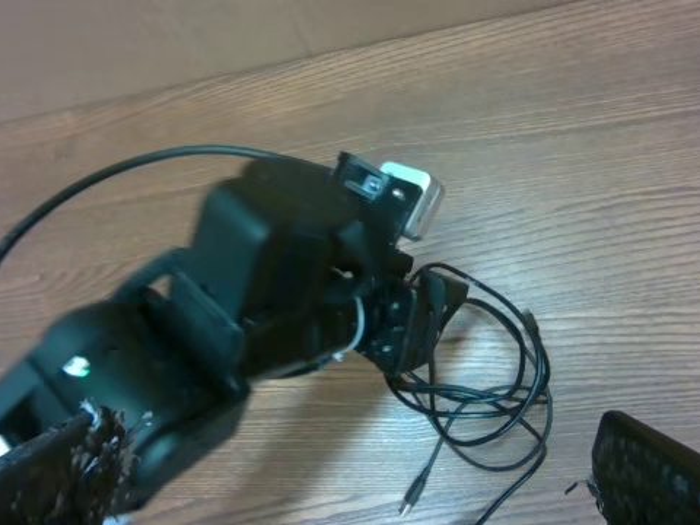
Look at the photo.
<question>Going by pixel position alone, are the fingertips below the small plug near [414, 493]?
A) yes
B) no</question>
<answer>B)</answer>
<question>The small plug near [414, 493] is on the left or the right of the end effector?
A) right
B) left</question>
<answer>A)</answer>
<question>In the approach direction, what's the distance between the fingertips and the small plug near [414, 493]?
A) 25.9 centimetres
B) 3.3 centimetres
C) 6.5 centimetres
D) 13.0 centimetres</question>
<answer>A)</answer>
